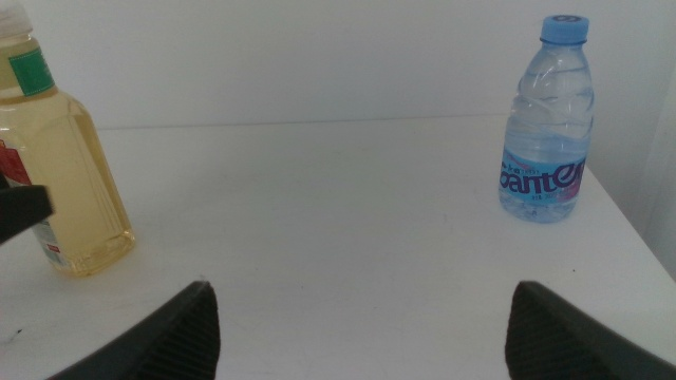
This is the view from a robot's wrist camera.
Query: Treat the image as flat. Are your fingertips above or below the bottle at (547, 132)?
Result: The fingertips appear below the bottle at (547, 132) in the image.
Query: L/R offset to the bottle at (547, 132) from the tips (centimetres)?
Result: I'd say 15.3 centimetres right.
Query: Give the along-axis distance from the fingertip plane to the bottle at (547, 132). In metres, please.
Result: 0.261 metres or so.
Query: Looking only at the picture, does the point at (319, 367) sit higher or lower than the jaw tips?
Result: In the picture, the point at (319, 367) appears lower than the jaw tips.
